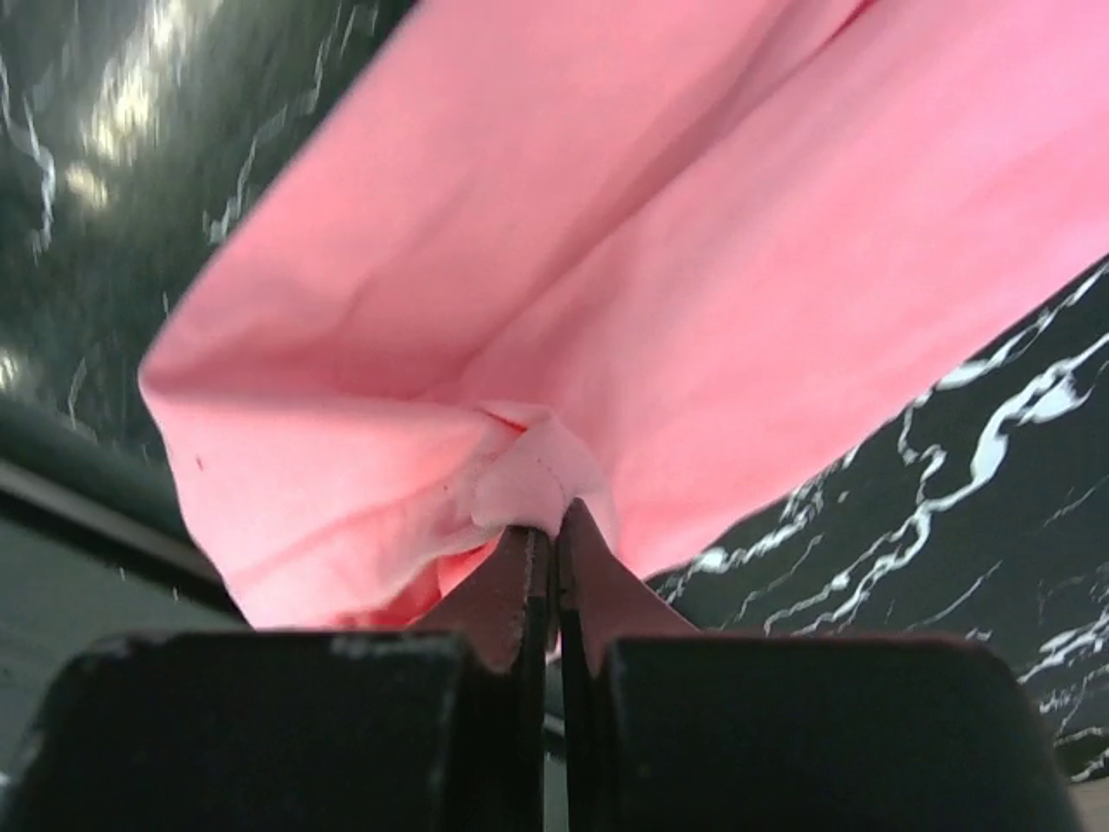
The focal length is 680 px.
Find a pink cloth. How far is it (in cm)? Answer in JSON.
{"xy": [629, 255], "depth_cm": 18.2}
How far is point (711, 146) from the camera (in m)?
0.173
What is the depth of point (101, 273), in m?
0.174
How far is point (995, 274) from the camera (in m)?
0.197
